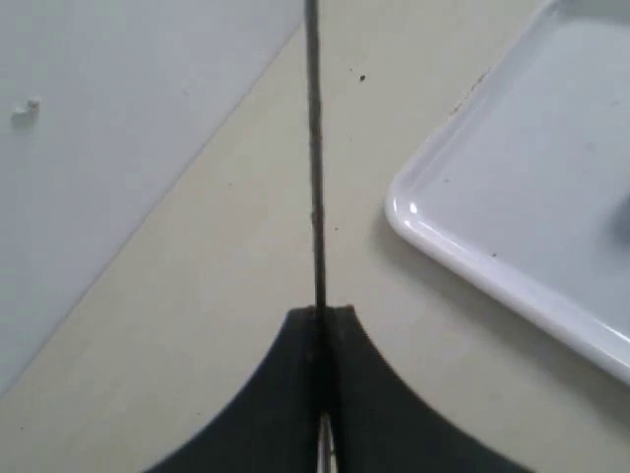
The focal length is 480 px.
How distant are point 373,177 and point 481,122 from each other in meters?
0.073

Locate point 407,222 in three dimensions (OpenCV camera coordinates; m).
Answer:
(0.054, 0.004, 0.276)

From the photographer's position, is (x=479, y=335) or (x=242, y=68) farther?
(x=242, y=68)

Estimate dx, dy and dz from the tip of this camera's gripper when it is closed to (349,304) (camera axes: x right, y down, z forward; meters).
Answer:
(0.020, 0.020, 0.156)

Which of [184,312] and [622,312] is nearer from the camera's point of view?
[622,312]

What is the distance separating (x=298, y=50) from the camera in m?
0.432

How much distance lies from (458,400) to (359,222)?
0.119m

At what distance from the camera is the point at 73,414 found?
33.9 cm

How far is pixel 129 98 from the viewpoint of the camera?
14.42 inches

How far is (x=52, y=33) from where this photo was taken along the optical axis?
314 millimetres

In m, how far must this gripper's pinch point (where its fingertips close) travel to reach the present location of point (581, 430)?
0.141

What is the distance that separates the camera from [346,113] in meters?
0.360

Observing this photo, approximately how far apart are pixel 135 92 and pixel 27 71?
7.3cm

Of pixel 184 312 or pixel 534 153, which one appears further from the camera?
pixel 184 312

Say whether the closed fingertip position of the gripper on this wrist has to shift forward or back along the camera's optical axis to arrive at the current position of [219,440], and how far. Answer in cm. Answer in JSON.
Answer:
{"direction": "back", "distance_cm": 5.3}

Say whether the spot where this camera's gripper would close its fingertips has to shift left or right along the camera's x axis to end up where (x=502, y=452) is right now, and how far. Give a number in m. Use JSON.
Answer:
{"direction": "right", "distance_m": 0.078}

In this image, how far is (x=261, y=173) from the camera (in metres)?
0.372

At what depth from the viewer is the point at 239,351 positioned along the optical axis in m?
0.297

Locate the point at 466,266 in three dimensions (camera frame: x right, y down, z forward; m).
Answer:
(0.078, 0.026, 0.247)

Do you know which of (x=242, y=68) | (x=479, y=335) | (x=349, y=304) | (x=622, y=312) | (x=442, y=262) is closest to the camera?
(x=622, y=312)

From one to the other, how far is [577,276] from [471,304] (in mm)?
49

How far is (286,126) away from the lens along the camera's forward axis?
0.386m

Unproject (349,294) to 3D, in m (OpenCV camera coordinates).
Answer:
(0.022, 0.046, 0.279)

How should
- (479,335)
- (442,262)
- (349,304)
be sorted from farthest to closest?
(349,304) > (442,262) > (479,335)

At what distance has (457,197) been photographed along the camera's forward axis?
27.5 centimetres

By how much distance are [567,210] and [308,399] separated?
209 mm

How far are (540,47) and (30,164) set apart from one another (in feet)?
1.124
